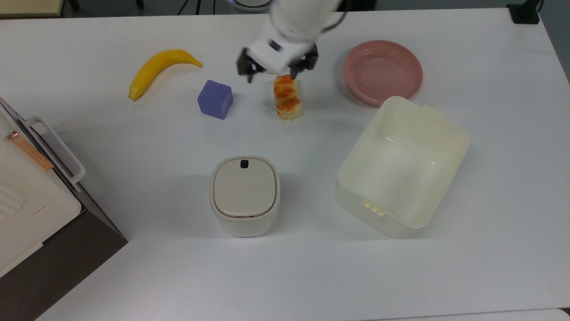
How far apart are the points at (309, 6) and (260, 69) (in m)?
0.230
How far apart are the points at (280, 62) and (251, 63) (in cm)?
12.2
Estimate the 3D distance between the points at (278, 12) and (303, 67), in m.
0.216
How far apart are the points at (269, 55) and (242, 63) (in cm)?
12.8
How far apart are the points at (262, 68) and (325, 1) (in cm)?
24.4
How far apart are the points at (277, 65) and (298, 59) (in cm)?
9.0
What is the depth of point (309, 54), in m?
0.744
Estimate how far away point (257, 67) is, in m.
0.745
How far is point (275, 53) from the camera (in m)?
0.609
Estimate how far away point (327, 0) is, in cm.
52.0
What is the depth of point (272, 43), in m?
0.609
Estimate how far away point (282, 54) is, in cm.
61.0
